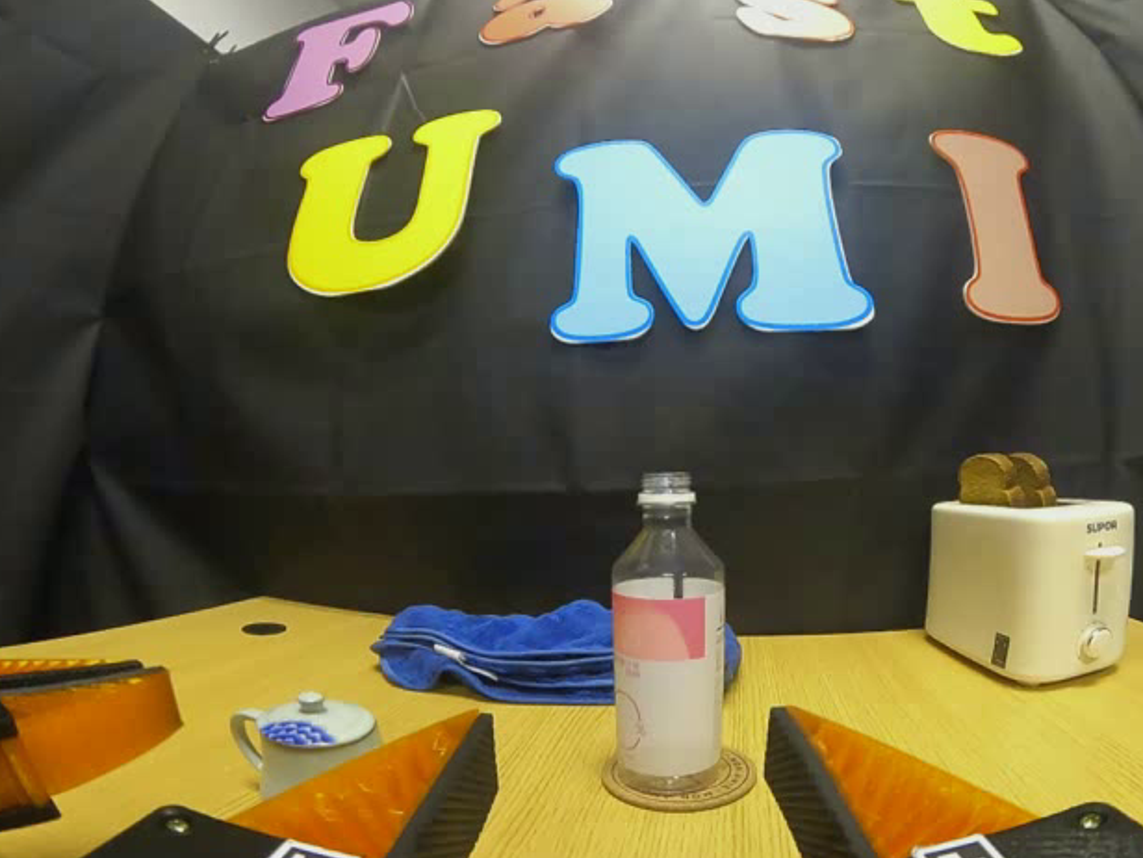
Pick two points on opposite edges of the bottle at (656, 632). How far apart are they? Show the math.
Physical size: about 5.3 cm
Opposite edges: (613, 632), (722, 632)
Size in pixels = 722 - 613 = 109 px
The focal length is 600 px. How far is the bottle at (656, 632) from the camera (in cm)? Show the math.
Distance from the camera = focal length * physical size / size in pixels = 600 * 5.3 / 109 = 29.2 cm
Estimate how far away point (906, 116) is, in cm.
60.2
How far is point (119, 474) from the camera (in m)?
0.788
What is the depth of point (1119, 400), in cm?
52.7
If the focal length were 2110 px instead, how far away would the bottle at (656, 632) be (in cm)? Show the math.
Distance from the camera = focal length * physical size / size in pixels = 2110 * 5.3 / 109 = 102.6 cm
